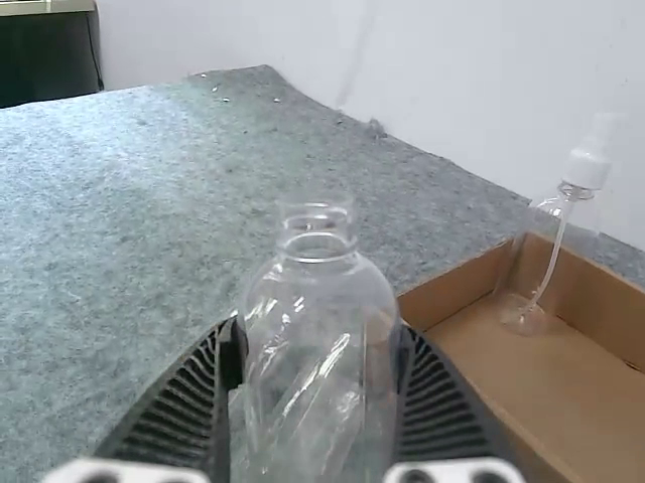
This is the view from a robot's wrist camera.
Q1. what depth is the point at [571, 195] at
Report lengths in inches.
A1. About 11.7 in from the camera.

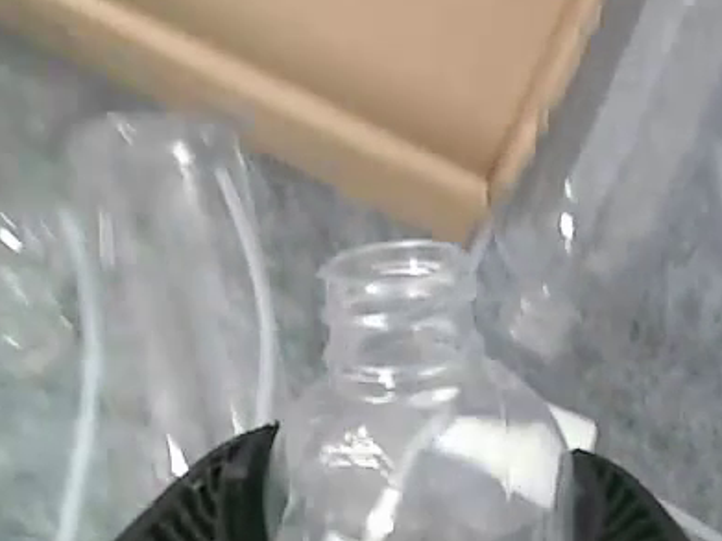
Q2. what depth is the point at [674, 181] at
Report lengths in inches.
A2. About 8.9 in from the camera.

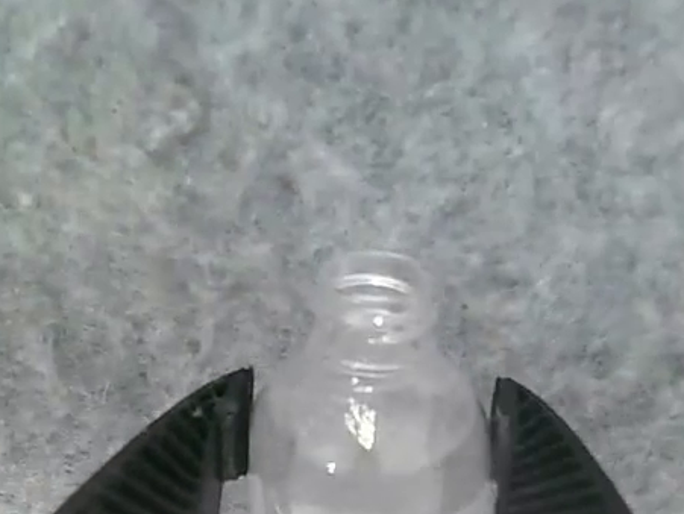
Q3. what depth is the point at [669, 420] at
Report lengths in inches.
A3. About 5.5 in from the camera.

